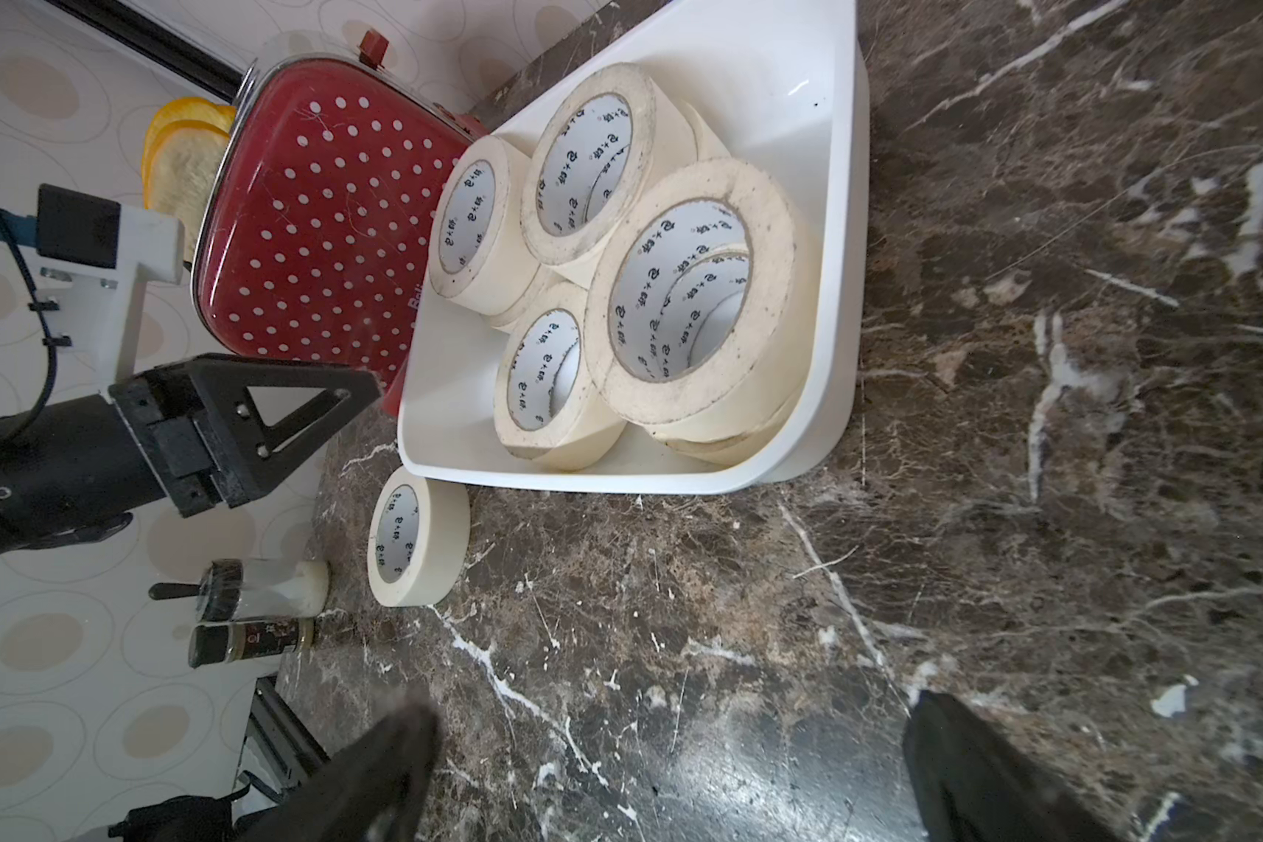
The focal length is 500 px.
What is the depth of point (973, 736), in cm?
7.9
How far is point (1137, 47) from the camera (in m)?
0.197
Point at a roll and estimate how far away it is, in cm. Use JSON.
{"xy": [578, 179], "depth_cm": 32.6}
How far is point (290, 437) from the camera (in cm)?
26.8
